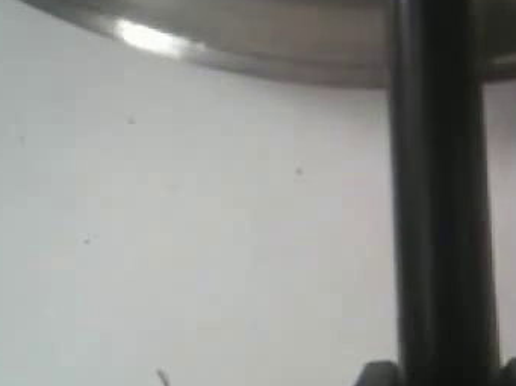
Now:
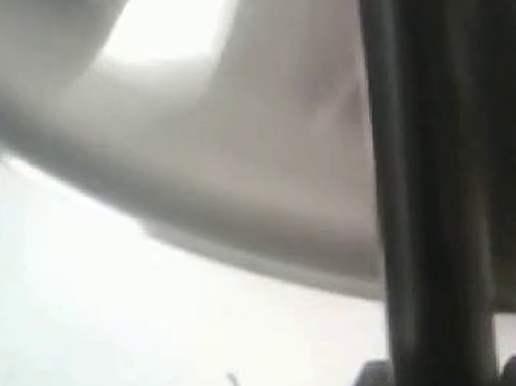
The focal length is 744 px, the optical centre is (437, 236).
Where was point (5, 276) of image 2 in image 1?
out of view
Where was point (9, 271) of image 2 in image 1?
out of view
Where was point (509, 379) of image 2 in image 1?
on the gripper
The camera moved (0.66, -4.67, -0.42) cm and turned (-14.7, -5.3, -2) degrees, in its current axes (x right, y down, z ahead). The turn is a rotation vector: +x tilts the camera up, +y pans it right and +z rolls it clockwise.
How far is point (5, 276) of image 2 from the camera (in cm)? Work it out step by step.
In image 1: out of view, so can't triangulate
Depth ≈ 16.0 cm
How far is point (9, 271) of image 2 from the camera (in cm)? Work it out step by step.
In image 1: out of view, so can't triangulate
Depth ≈ 15.9 cm
